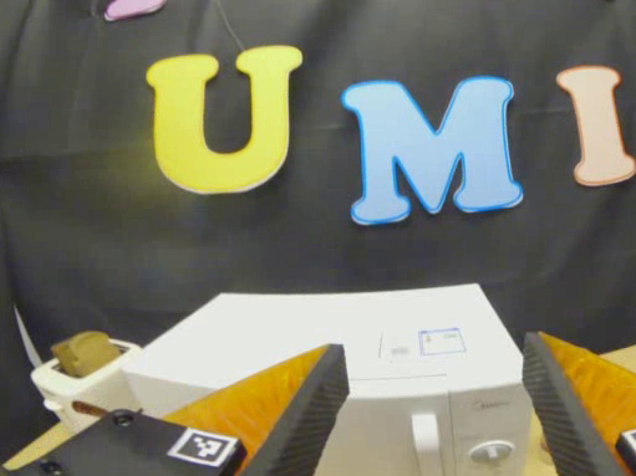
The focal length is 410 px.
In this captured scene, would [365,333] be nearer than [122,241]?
Yes

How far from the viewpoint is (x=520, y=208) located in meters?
0.769

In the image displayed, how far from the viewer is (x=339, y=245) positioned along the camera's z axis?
2.680 feet

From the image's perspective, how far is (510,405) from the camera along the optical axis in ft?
1.022

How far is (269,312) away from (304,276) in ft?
0.796

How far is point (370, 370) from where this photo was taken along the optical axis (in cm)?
37.8

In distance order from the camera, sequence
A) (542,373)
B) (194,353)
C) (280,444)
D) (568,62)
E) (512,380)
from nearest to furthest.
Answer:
1. (280,444)
2. (542,373)
3. (512,380)
4. (194,353)
5. (568,62)

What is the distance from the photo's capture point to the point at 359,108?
2.562 ft

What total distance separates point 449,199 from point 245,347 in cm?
54.1

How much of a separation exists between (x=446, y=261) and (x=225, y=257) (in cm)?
46.2

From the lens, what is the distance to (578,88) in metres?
0.712

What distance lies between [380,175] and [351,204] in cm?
8.9

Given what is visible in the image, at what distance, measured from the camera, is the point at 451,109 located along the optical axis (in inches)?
29.93

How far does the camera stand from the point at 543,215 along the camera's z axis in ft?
2.508

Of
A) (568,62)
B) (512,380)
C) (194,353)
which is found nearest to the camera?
(512,380)

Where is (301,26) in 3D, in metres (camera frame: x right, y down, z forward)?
(-0.063, -0.522, 0.771)

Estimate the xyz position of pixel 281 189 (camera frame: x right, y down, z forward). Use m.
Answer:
(-0.076, -0.110, 0.812)

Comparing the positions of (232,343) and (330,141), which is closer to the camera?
(232,343)

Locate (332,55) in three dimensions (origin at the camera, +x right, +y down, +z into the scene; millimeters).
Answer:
(15, -443, 776)

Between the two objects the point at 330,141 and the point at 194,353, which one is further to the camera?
the point at 330,141

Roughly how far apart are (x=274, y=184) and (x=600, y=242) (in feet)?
2.462

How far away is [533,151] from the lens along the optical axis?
751mm

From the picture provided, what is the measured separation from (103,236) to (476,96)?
36.27 inches
